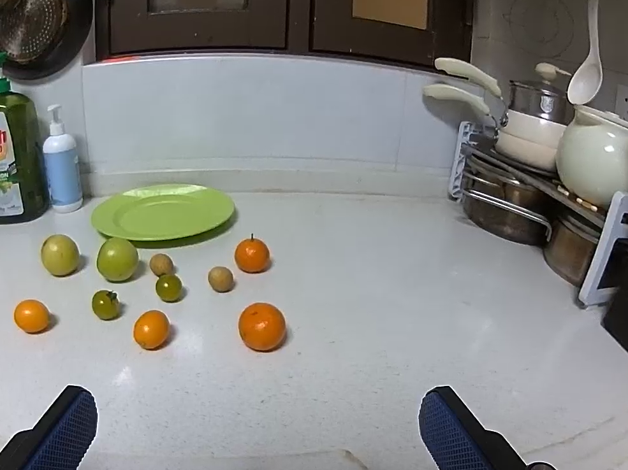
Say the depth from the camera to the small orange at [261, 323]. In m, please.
Approx. 0.337 m
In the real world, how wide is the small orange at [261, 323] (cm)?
Approx. 4.1 cm
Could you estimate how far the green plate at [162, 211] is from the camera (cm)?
Approx. 62.2 cm
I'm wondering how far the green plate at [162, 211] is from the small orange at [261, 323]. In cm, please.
Approx. 35.6 cm
